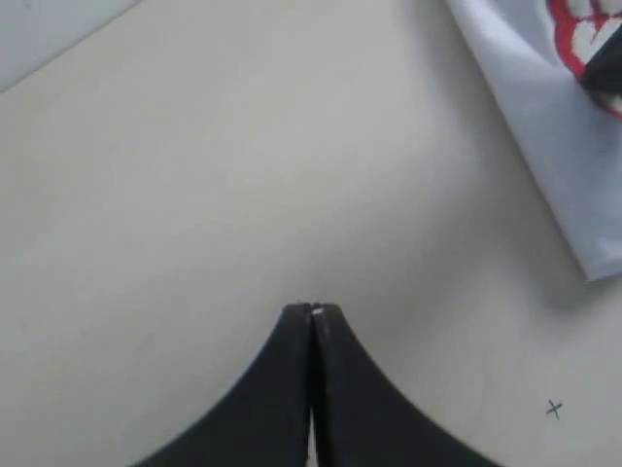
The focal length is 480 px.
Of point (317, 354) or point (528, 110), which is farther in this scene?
point (528, 110)

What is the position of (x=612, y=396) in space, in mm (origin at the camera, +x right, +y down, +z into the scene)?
(151, 91, 239)

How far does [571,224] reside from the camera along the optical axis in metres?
0.258

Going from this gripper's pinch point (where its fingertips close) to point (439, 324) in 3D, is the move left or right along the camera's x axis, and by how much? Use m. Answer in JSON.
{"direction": "right", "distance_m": 0.068}

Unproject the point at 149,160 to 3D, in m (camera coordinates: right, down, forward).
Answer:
(-0.103, -0.033, 0.308)

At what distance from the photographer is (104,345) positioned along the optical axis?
273 mm

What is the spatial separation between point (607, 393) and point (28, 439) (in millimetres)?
303

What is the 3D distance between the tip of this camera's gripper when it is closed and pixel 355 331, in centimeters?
14.6

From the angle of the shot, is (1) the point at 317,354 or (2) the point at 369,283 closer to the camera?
(1) the point at 317,354

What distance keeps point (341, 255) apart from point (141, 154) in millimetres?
146

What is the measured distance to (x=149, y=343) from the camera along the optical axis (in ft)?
0.886

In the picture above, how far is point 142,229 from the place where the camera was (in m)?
0.292

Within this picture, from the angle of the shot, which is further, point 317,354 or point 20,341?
point 20,341

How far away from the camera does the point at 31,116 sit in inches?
12.95

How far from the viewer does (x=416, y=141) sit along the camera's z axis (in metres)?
0.291

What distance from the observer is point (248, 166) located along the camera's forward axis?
11.78 inches

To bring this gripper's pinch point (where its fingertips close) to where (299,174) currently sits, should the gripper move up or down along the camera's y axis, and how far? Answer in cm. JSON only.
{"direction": "up", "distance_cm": 5.5}

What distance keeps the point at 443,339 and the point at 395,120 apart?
13.3 centimetres

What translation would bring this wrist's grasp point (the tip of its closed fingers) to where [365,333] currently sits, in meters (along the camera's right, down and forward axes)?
(0.029, 0.033, 0.139)

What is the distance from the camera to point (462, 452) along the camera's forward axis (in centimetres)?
6.1

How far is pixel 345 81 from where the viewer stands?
0.311 meters

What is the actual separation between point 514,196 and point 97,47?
29.5 centimetres

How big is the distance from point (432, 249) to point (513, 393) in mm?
82

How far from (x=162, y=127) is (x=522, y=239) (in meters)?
0.231

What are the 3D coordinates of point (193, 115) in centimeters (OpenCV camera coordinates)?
(-7.6, -6.4, 31.6)
